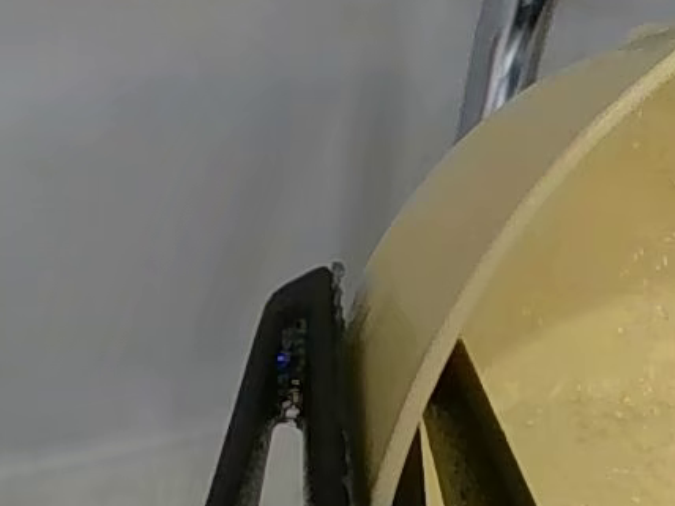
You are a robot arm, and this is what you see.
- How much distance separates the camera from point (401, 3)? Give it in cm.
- Approximately 44.4 centimetres.
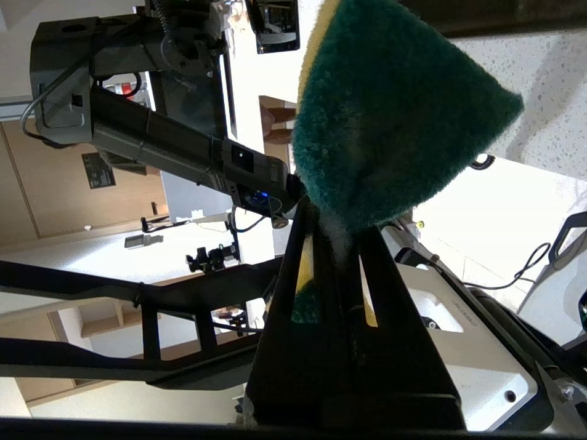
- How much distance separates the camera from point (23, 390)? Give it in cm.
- Approximately 335.3 centimetres.
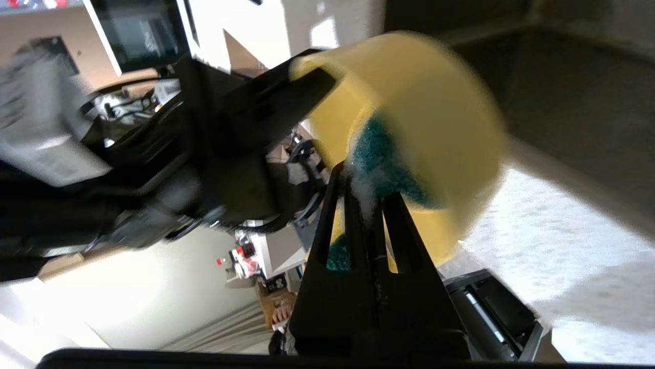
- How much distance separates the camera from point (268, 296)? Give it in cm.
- Approximately 394.7 centimetres.
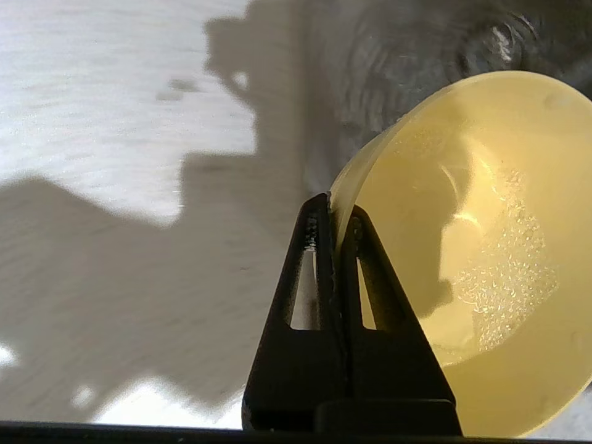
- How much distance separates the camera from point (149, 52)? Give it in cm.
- Approximately 20.9 centimetres.
